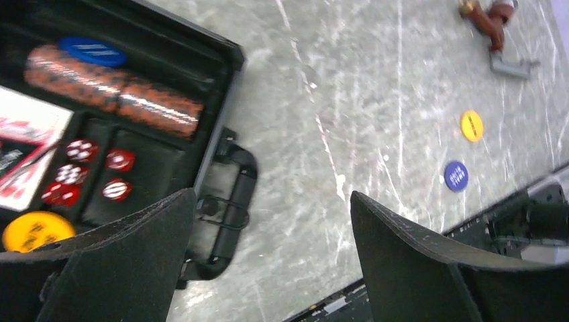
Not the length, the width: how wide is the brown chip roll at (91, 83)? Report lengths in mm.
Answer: 33
